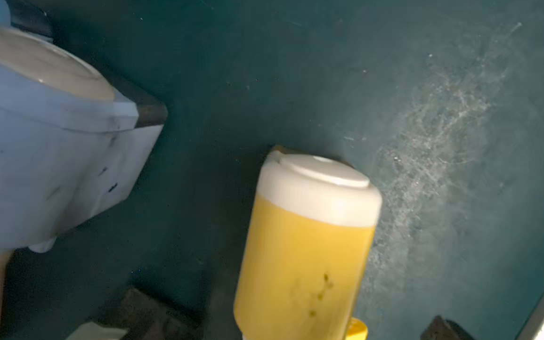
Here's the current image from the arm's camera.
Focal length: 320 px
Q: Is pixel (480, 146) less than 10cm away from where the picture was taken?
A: no
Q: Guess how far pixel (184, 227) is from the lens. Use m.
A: 0.193m
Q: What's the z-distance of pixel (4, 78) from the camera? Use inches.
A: 3.9in
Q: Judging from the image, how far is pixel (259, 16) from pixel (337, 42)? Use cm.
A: 4.5cm
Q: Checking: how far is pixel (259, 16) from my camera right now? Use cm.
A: 17.3cm
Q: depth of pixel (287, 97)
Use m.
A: 0.179m
